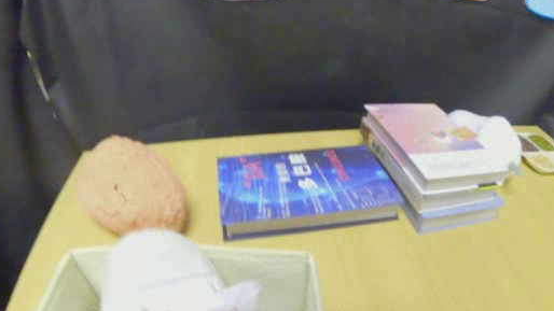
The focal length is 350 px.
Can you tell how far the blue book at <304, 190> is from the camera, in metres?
about 0.498m
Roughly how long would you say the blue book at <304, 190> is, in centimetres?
about 26.1cm
